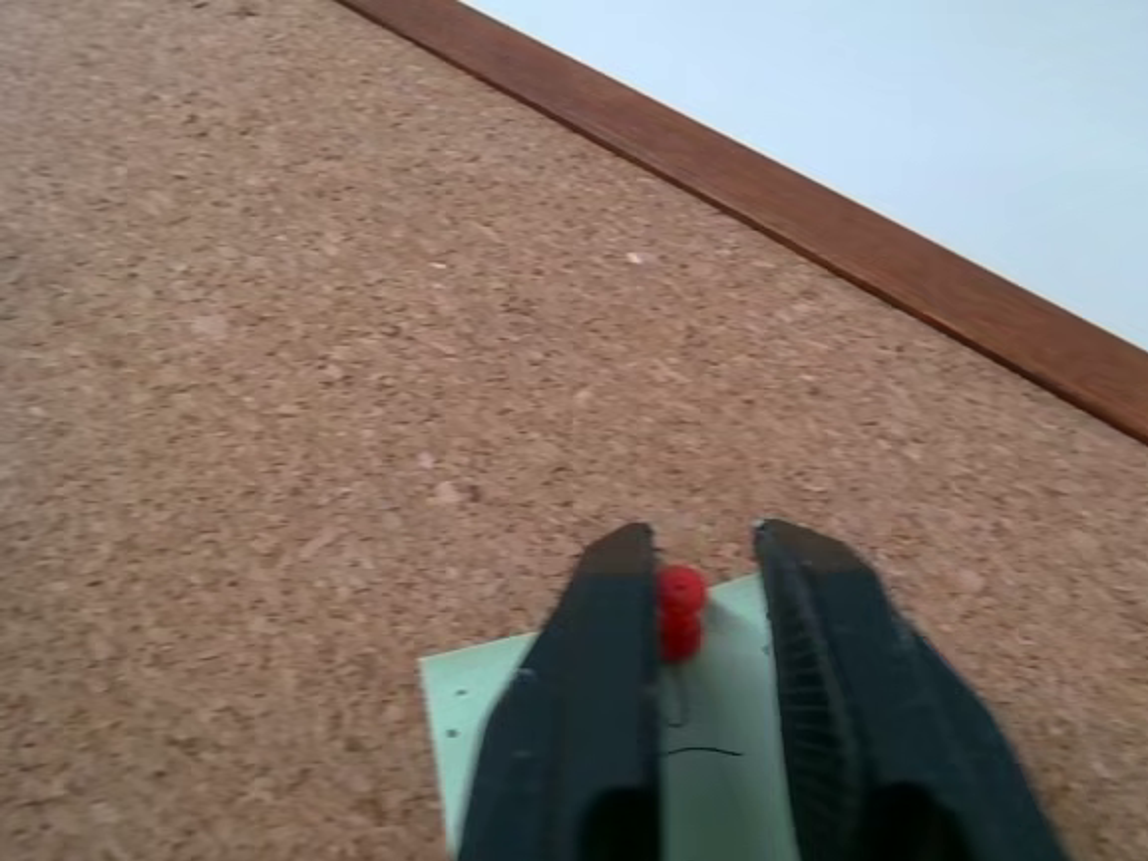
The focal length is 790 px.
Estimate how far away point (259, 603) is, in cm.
10.4
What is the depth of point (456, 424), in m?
0.121
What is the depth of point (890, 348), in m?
0.134
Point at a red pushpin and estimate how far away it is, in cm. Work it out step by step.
Location: (679, 609)
Edges: (683, 565), (683, 661)
Size in pixels = 661 - 565 = 96 px
Real size ≈ 1.3 cm
Distance = focal length · real size / size in pixels = 790 · 1.3 / 96 = 10.7 cm
